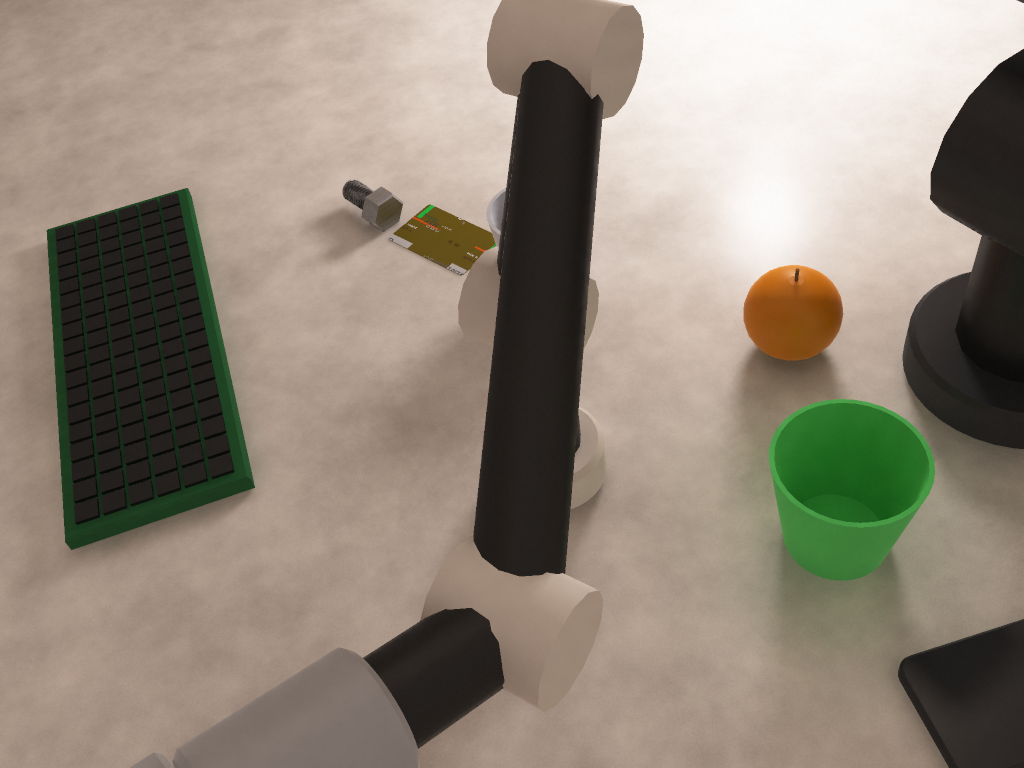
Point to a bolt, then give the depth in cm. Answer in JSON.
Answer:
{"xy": [374, 204], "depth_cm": 89.3}

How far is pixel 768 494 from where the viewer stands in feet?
2.274

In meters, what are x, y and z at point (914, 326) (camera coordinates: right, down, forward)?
(0.277, -0.040, 0.728)

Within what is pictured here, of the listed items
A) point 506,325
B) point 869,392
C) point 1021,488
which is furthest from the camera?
point 869,392

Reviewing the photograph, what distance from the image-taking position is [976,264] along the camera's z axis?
0.670 metres

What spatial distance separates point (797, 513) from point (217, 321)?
1.601ft

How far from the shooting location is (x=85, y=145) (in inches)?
41.66

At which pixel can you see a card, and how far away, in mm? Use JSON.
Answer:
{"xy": [444, 239], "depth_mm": 898}

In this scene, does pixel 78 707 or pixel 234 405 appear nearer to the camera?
pixel 78 707

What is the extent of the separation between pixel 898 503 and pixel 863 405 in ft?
0.211

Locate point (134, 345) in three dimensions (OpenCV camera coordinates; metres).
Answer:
(-0.299, -0.030, 0.837)

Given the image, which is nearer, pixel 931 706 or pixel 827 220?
pixel 931 706

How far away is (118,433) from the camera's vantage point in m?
0.776

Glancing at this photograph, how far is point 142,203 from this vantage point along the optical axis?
0.955 meters

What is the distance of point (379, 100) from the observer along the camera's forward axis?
104.9cm

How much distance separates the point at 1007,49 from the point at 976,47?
0.027 meters

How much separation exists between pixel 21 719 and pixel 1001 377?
0.656 metres

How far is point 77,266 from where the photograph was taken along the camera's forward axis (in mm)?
909

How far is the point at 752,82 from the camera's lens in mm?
995
